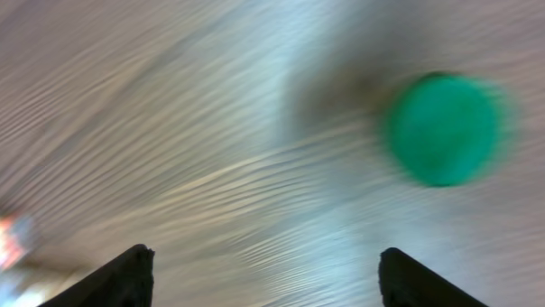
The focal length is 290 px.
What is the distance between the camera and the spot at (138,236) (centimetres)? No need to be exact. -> Somewhere near 33 cm.
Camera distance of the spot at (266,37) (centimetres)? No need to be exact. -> Maybe 24 cm.
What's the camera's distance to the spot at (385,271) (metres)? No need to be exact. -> About 0.09 m.
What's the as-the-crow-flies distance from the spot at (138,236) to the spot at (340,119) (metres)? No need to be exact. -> It's about 0.26 m.
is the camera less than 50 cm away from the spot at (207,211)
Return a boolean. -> true
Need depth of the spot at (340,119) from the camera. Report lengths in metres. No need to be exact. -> I'd estimate 0.25 m.
